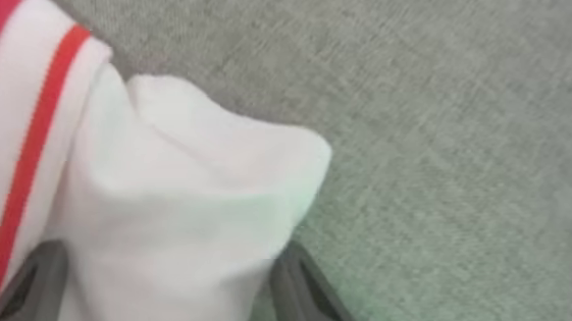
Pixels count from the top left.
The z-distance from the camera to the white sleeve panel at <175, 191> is 0.092 meters.
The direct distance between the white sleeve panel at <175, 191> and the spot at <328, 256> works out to 0.037 meters.
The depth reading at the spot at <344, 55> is 0.127 meters.
